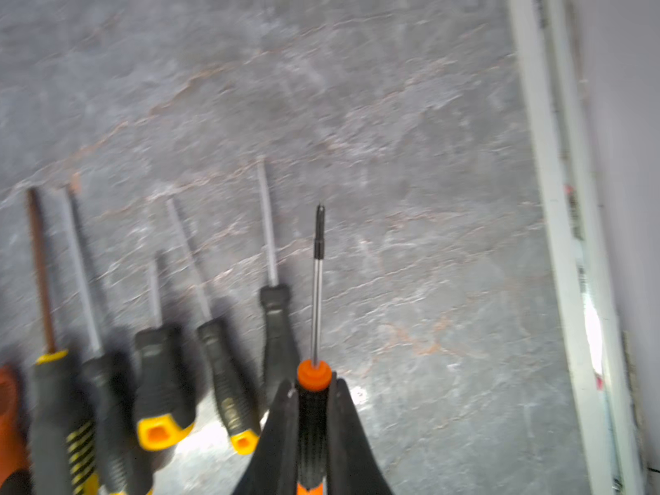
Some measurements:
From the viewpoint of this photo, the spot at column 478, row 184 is 19.9 cm away.
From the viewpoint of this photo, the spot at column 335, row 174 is 18.5 cm away.
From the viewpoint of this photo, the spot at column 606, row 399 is 22.2 cm away.
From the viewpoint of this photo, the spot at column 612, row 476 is 22.4 cm away.
